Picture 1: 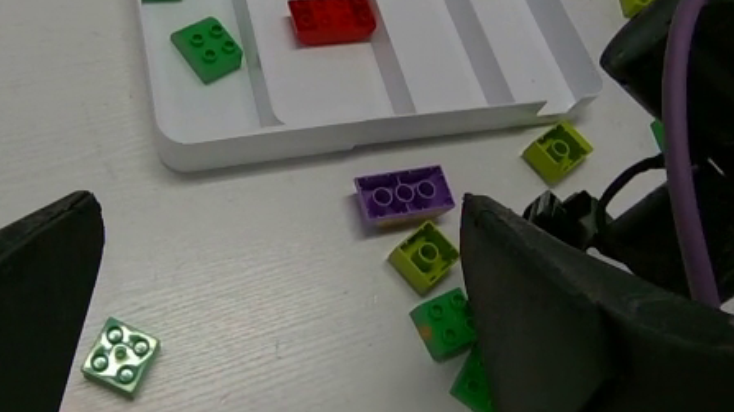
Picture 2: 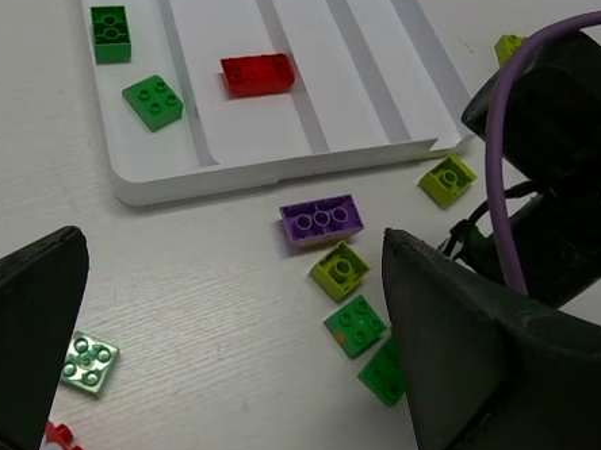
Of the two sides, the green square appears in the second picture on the left.
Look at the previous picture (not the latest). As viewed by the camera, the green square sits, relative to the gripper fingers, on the left.
